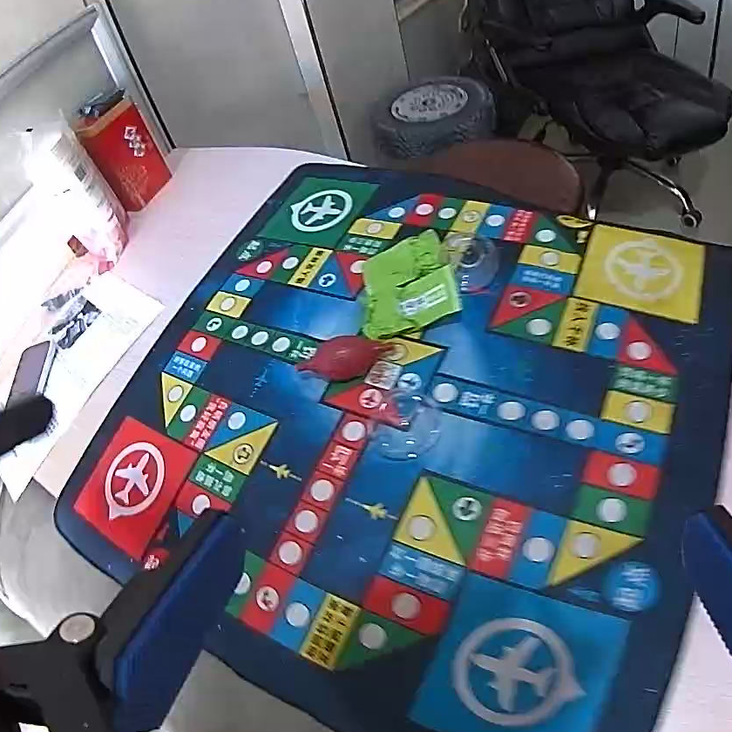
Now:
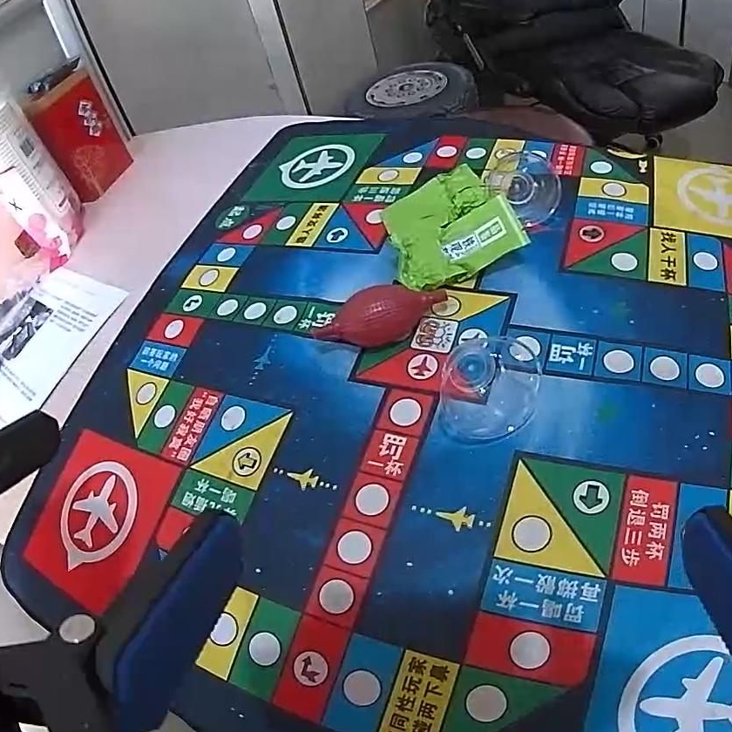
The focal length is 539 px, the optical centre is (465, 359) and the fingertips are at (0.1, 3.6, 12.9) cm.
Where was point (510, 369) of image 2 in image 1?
[430, 408]
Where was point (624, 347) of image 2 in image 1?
[518, 399]
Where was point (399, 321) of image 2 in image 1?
[358, 362]
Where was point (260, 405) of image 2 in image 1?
[255, 413]
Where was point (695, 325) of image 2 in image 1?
[580, 387]
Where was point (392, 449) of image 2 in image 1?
[340, 456]
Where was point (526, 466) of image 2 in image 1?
[427, 480]
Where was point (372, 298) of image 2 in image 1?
[341, 343]
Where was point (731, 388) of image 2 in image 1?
[594, 441]
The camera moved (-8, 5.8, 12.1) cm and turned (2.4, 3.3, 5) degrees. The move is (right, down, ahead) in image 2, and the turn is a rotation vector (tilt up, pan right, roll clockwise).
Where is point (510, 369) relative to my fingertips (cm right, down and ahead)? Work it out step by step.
Same point in image 1: (430, 408)
Lens distortion: small
With the camera's turn undone = (430, 408) rotated by (-2.4, -3.3, -5) degrees = (404, 435)
Disparity in x = 404 - 510 = -106 px
Pixels from centre = 404 - 465 = -61 px
Depth = (focal length × move right - pixels from centre × move ahead) / disparity = (539 × (-8) - (-61) × 12.1) / (-106) = (-4312 - (-738.1)) / (-106) = -3573.9 / (-106) = 33.7 cm
Right of the camera = (x - centre x) × depth / focal length = (510 - 465) × 33.7 / 539 = 2.8 cm
Down from the camera = (y - centre y) × depth / focal length = (369 - 359) × 33.7 / 539 = 0.6 cm
From the fingertips = (right, down, depth) - fingertips = (2.8, 0.6, 33.7) - (0.1, 3.6, 12.9) = (2.7, -3.0, 20.8) cm
Between the fingers? no
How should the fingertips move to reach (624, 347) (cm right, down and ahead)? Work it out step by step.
Same point in image 1: (518, 399)
Lens distortion: small
With the camera's turn undone = (518, 399) rotated by (-2.4, -3.3, -5) degrees = (491, 418)
Disparity in x = 491 - 624 = -133 px
Pixels from centre = 491 - 465 = 26 px
Depth = (focal length × move right - pixels from centre × move ahead) / disparity = (539 × (-8) - 26 × 12.1) / (-133) = (-4312 - 314.6) / (-133) = -4626.6 / (-133) = 34.8 cm
Right of the camera ≈ 10.5 cm
Down from the camera ≈ -0.8 cm
From the fingertips = (right, down, depth) - fingertips = (10.5, -0.8, 34.8) - (0.1, 3.6, 12.9) = (10.4, -4.4, 21.9) cm
Between the fingers? no
